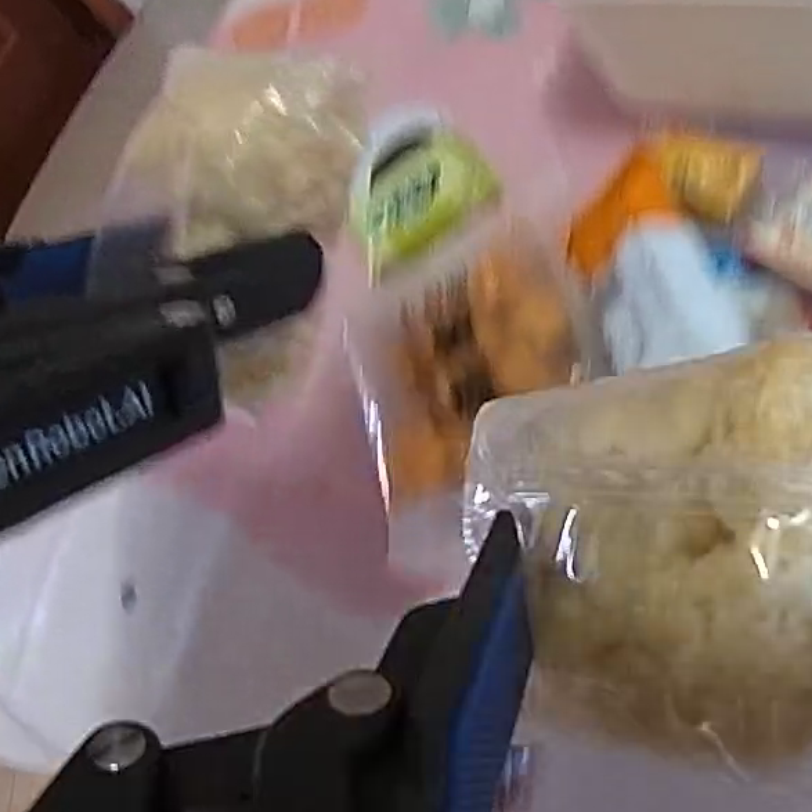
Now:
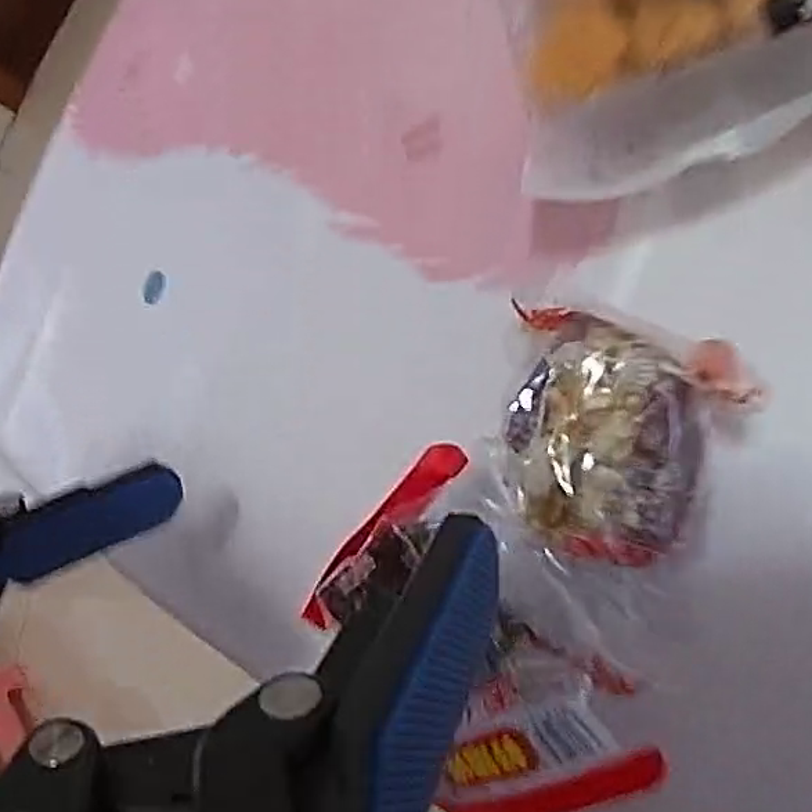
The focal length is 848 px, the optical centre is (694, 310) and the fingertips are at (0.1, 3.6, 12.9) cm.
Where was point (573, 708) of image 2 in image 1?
out of view
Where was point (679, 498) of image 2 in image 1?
[532, 775]
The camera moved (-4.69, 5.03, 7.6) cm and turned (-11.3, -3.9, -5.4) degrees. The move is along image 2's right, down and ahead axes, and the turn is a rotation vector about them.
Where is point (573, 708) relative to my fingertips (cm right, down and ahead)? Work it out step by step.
In image 1: out of view, so can't triangulate
Depth by eye: about 16.3 cm
Right of the camera: about -2.5 cm
Down from the camera: about 8.4 cm
Offset = (right, down, depth) - fingertips = (-2.5, 8.4, 16.3) - (0.1, 3.6, 12.9) = (-2.6, 4.8, 3.4) cm
Is that point where the fingertips would close? no
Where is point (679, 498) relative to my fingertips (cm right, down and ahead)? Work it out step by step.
In image 1: (532, 775)
Lens distortion: too large to triangulate
Depth by eye: about 18.3 cm
Right of the camera = (x - centre x) * depth / focal length = (679 - 694) * 18.3 / 848 = -0.3 cm
Down from the camera = (y - centre y) * depth / focal length = (498 - 310) * 18.3 / 848 = 4.1 cm
Offset = (right, down, depth) - fingertips = (-0.3, 4.1, 18.3) - (0.1, 3.6, 12.9) = (-0.4, 0.5, 5.4) cm
Is that point where the fingertips would close? no
